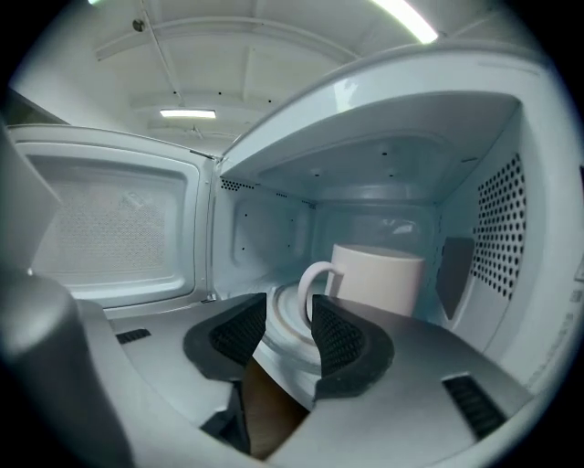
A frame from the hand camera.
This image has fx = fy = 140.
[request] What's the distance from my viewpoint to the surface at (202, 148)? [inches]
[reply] 123.4 inches
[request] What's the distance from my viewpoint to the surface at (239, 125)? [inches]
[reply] 116.6 inches
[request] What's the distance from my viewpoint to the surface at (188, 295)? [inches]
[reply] 7.1 inches
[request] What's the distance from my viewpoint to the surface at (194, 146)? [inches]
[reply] 120.4 inches
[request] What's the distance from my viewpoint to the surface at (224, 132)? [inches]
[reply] 117.6 inches
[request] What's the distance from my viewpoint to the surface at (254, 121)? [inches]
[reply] 111.4 inches
